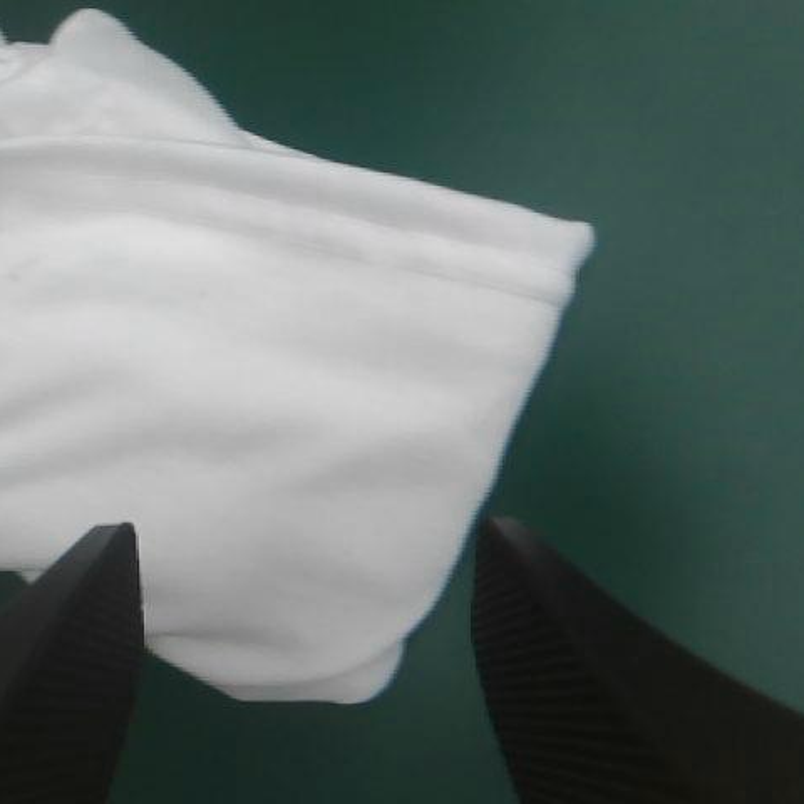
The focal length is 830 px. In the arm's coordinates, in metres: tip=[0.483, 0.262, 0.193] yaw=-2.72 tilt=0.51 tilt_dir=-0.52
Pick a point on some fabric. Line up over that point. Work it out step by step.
Fabric: at (61, 305)
Where the gripper would land: (406, 508)
Gap right in the picture ~ -0.093 m
Gap up in the picture ~ 0.052 m
Picture right, in the arm's axes = (cos(yaw), sin(yaw)) = (cos(-2.72), sin(-2.72)) = (-0.912, -0.409)
Picture up, in the arm's axes = (-sin(yaw), cos(yaw)) = (0.409, -0.912)
Move = gap right * picture right + gap up * picture up = -0.093 * (-0.912, -0.409) + 0.052 * (0.409, -0.912) = (0.106, -0.009) m
Target = tip + move = (0.483, 0.262) + (0.106, -0.009) = (0.589, 0.253) m
Distance to move = sqrt(0.106**2 + (-0.009)**2) = 0.106 m
Already lined up (within 0.02 m)? 0.106 >= 0.02, so no
